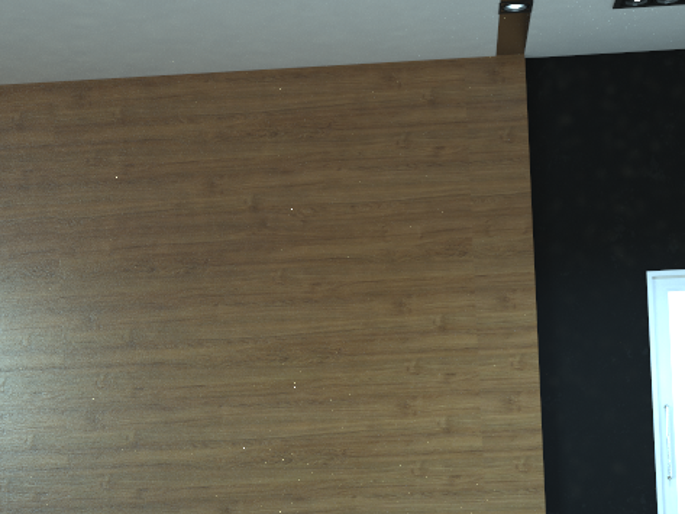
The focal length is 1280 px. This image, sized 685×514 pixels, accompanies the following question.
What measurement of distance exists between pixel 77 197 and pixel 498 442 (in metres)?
3.46

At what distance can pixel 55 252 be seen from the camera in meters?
9.27

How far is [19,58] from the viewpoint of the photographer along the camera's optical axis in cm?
878

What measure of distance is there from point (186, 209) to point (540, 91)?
2640 millimetres

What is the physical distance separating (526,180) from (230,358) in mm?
2420

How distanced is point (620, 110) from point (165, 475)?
4.11 meters

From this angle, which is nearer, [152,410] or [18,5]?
[18,5]

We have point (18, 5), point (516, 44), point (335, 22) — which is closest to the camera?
point (18, 5)

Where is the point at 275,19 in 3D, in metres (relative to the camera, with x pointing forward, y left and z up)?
(8.10, 0.40, 1.45)

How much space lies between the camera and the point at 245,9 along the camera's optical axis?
25.8ft

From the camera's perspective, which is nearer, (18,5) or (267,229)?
(18,5)

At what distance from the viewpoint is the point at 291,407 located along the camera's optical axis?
8986 mm

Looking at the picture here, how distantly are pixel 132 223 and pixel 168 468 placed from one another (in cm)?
175

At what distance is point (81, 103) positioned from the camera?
30.7 ft

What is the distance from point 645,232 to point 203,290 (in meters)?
3.14

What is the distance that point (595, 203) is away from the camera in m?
9.03

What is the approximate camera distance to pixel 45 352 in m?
9.21

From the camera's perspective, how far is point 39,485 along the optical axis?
9.11 meters

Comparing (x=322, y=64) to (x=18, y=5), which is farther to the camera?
(x=322, y=64)

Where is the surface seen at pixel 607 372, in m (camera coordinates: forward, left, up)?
(8.90, -1.86, -0.81)

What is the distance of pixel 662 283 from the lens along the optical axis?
8924 millimetres

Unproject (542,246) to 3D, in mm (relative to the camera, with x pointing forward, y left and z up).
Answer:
(9038, -1410, 70)

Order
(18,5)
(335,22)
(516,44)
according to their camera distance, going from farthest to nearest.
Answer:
(516,44), (335,22), (18,5)
